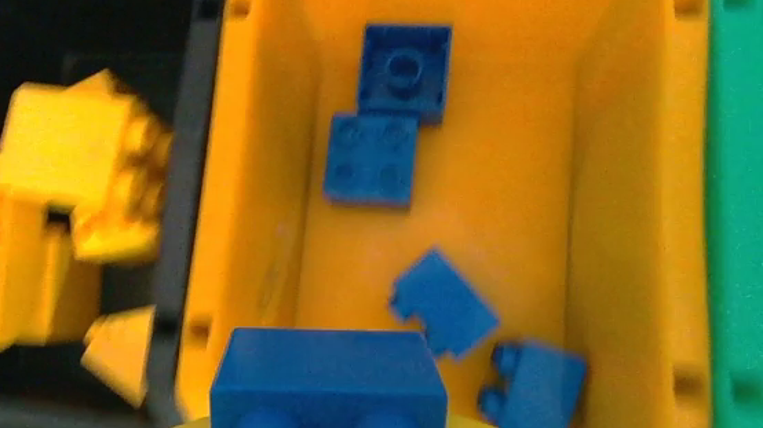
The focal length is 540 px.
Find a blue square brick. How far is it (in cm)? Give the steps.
Location: (372, 147)
Endpoints: (367, 204), (374, 115)
Apparent size = sqrt((374 - 367)^2 + (204 - 115)^2) = 89 px
Physical size: about 3.2 cm
Distance from the camera = focal length * physical size / apparent size = 540 * 3.2 / 89 = 19.4 cm
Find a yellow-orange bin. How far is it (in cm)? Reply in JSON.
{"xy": [559, 168], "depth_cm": 19.8}
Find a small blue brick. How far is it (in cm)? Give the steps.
Location: (434, 293)
Endpoints: (407, 272), (473, 345)
Apparent size = sqrt((473 - 407)^2 + (345 - 272)^2) = 98 px
Physical size: about 3.1 cm
Distance from the camera = focal length * physical size / apparent size = 540 * 3.1 / 98 = 17.1 cm
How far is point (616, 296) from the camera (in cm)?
14.4
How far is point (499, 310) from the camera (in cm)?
19.6
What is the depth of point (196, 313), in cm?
13.8
